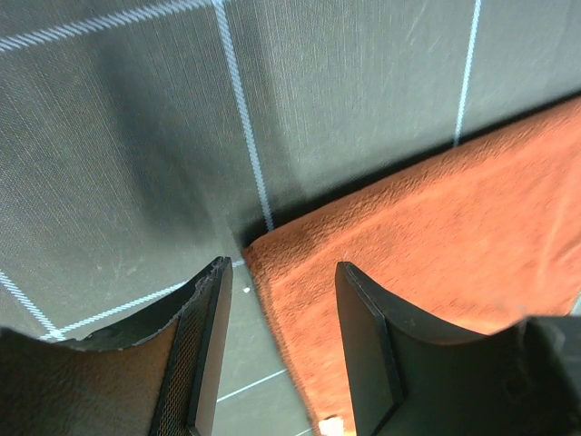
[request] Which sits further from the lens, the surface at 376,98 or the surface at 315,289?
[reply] The surface at 315,289.
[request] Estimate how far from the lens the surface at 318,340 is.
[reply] 223mm.
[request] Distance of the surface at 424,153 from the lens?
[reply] 178mm.
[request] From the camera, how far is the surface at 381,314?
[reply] 84mm.
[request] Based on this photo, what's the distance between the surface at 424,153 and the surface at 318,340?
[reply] 128mm.
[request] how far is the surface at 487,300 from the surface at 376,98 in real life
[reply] 211mm.
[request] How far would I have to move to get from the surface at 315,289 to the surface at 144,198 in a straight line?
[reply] 101mm.
